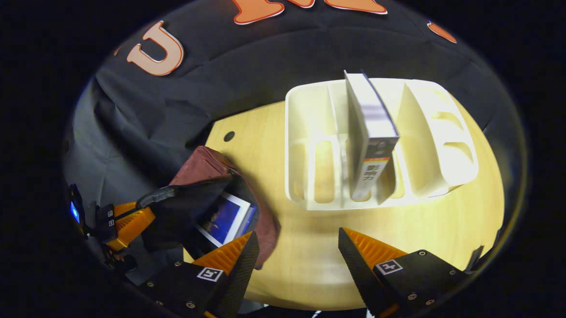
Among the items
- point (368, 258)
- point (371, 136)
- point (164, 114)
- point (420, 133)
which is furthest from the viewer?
point (164, 114)

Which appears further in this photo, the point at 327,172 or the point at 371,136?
the point at 327,172

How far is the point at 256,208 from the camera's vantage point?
34.5 centimetres

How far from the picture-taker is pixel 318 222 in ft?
1.01

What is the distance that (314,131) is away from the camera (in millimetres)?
403

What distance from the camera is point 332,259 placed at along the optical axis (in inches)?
9.90

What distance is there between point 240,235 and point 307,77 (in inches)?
21.71

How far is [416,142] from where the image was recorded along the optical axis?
0.23m

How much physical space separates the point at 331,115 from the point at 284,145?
7.01 inches

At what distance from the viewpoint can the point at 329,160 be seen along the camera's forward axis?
37.4cm

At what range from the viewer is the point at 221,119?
0.69 m

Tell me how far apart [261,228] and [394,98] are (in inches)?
17.03

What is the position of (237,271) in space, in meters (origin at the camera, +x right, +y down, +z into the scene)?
(-0.031, 0.081, 0.072)

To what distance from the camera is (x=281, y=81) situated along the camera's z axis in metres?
0.46

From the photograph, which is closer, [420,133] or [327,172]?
[420,133]

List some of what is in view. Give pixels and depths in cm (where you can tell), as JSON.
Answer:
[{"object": "worktop", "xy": [309, 252], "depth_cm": 27.9}, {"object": "shelf", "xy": [416, 135], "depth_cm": 22.3}, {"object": "bookshelf", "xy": [435, 135]}, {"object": "bag", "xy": [207, 170], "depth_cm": 39.3}]

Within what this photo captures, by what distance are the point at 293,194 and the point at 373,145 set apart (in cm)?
16.8

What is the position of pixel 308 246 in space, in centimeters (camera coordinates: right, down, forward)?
(5.3, 21.5, 28.8)
